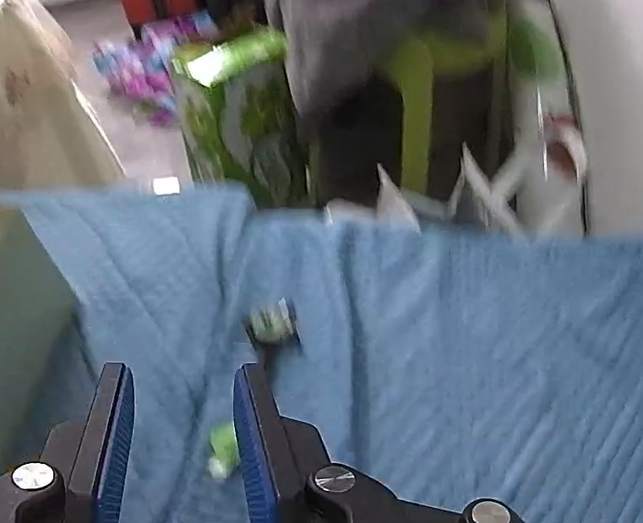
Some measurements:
How far back from the lens is the spot at x=553, y=296?

371 millimeters

Tell me how far into the scene the spot at x=473, y=69 sits, measured from the camera.

680 millimeters

Please tell me the depth of the spot at x=258, y=269 as seen from the camera.

383 millimeters

Which is farther from the spot the photo was taken from, the spot at x=453, y=321 or the spot at x=482, y=19?

the spot at x=482, y=19

Relative to the spot at x=356, y=237, how far back does the spot at x=405, y=18 sit?

145 millimeters

Kindly provide the distance between the spot at x=258, y=269 and the spot at x=405, y=18.

360 millimeters

what is distance between the spot at x=473, y=69 and the spot at x=482, y=19

121 millimeters

